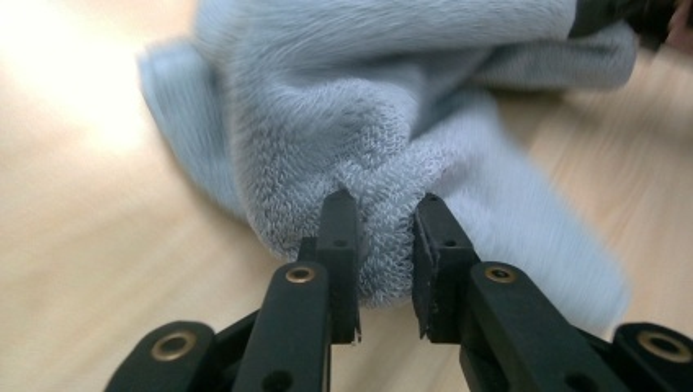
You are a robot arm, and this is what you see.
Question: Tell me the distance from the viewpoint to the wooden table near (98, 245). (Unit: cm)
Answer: The depth is 15.8 cm.

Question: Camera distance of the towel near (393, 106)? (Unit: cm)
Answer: It's roughly 11.9 cm from the lens.

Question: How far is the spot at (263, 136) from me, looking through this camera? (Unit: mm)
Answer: Somewhere near 113 mm.

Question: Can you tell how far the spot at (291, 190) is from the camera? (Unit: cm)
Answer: 11.8 cm.

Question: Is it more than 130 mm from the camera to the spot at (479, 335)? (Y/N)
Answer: N

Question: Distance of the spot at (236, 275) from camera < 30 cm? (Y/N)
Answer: Y

